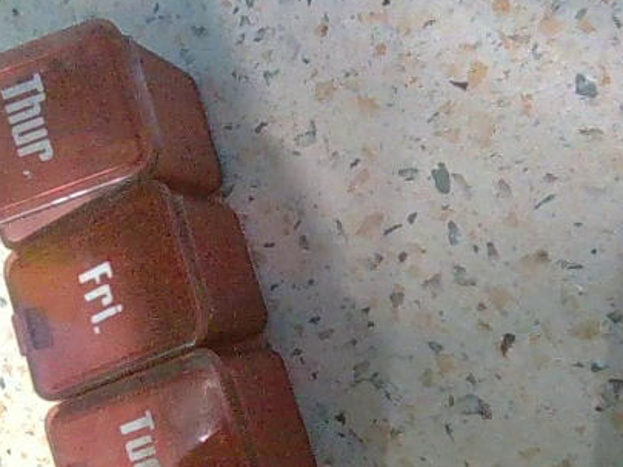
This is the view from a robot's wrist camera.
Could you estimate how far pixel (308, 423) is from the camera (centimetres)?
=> 10.9 cm
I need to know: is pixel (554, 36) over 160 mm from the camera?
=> No
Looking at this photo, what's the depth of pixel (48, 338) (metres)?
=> 0.107 m
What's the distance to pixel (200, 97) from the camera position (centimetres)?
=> 12.3 cm
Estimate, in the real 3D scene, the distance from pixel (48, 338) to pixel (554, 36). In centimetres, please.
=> 9.8 cm
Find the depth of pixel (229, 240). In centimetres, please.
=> 11.1 cm
